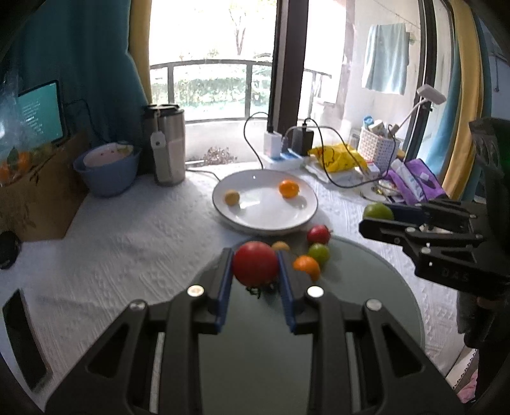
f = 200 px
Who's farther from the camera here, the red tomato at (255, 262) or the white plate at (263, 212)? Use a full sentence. Comparing the white plate at (263, 212) and the red tomato at (255, 262), the more distant object is the white plate.
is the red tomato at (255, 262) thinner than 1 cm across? no
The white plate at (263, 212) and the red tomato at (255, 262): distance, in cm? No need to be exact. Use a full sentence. The straight-line distance between the white plate at (263, 212) and the red tomato at (255, 262) is 22 cm.
